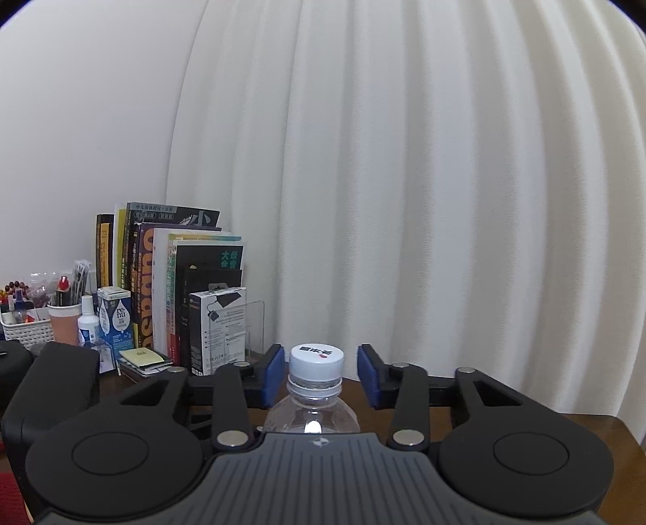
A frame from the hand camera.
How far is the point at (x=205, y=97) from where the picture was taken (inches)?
27.2 in.
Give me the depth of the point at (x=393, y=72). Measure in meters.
0.477 m.
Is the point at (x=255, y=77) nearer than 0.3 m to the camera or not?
Nope.
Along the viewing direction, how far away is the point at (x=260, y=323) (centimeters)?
53.8 cm.
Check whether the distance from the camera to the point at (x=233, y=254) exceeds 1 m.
Nope.
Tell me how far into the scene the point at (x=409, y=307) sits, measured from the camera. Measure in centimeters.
50.1 cm.
